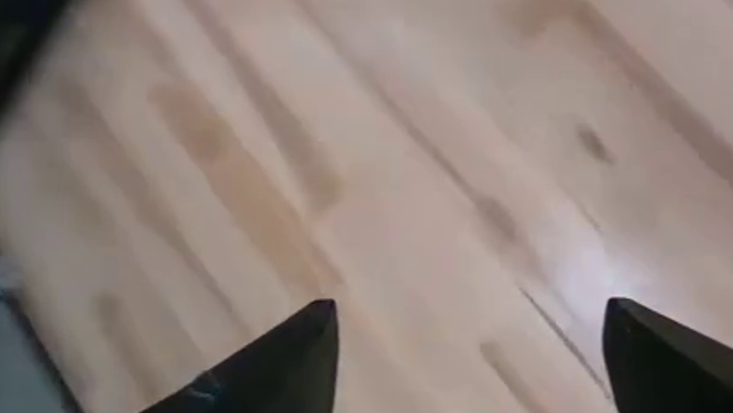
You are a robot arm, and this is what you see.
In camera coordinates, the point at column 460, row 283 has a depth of 345 mm.
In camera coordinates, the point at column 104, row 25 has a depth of 493 mm.
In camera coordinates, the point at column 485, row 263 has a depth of 337 mm.
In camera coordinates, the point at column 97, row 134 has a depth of 500 mm.
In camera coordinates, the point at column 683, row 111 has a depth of 283 mm.
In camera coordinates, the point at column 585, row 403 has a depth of 310 mm.
